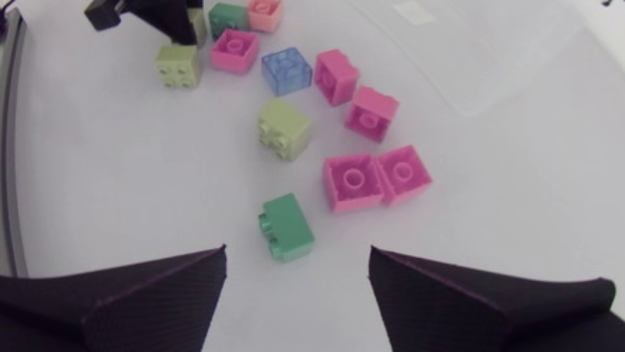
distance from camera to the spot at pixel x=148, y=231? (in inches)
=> 7.8
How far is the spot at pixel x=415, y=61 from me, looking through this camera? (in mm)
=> 286
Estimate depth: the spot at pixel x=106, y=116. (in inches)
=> 9.2
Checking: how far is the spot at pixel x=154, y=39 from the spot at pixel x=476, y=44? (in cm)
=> 34.8
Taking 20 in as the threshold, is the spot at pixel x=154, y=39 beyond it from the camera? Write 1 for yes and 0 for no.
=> 0
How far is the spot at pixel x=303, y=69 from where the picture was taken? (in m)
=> 0.245
